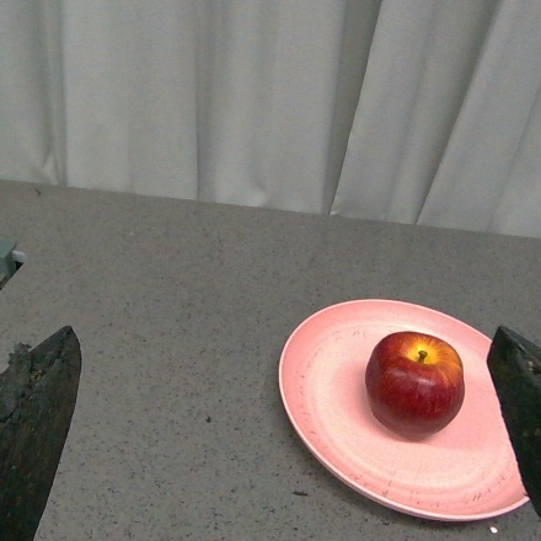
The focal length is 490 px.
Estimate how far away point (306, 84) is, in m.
0.622
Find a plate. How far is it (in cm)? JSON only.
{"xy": [458, 473], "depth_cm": 37.9}
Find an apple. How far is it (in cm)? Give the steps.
Location: (413, 368)
Endpoints: (414, 332), (414, 437)
Apparent size = 437 - 332 = 105 px
Real size ≈ 8.2 cm
Depth = focal length * real size / apparent size = 490 * 8.2 / 105 = 38.3 cm
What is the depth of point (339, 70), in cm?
62.0
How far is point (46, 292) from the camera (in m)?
0.551
